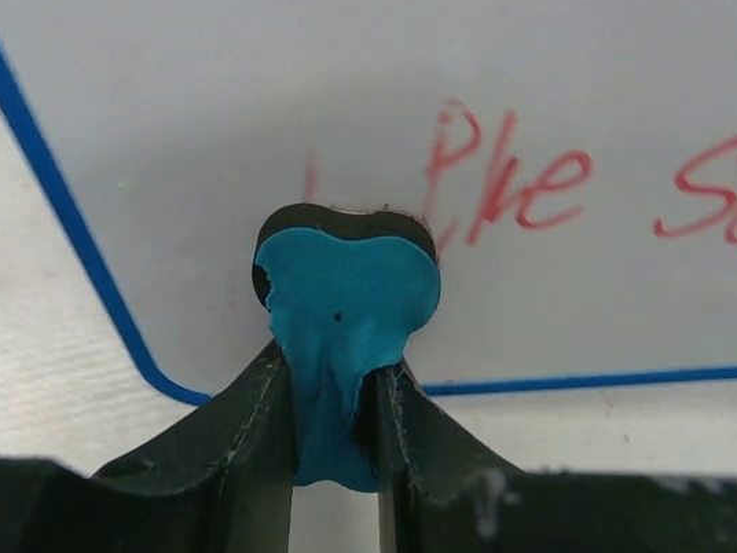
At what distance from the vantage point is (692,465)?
0.227 m

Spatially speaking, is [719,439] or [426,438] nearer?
[426,438]

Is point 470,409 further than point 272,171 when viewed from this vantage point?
Yes

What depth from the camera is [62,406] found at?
16.8 cm

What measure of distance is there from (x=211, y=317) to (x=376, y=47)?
0.080m

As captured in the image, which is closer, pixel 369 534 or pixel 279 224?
pixel 279 224

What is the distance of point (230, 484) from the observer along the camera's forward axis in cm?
7.2

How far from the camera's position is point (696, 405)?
0.235 meters

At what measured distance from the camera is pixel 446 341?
0.544ft

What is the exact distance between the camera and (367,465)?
12.7cm

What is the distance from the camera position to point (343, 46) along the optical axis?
0.107 meters

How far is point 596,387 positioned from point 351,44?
166 mm

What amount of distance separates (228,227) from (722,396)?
213 millimetres

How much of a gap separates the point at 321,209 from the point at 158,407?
0.091m

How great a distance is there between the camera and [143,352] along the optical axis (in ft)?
0.569

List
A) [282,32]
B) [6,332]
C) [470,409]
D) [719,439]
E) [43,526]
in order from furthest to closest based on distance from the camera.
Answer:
[719,439]
[470,409]
[6,332]
[282,32]
[43,526]

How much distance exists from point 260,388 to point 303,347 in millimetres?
17

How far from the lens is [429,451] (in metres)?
0.085

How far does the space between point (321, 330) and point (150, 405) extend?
0.273ft

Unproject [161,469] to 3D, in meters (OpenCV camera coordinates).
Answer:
(-0.026, 0.024, 0.074)

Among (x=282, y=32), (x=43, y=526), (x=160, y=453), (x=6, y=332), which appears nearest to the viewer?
(x=43, y=526)

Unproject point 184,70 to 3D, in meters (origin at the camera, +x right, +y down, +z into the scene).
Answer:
(-0.033, -0.037, 0.108)

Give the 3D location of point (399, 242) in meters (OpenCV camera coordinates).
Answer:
(0.006, -0.006, 0.116)
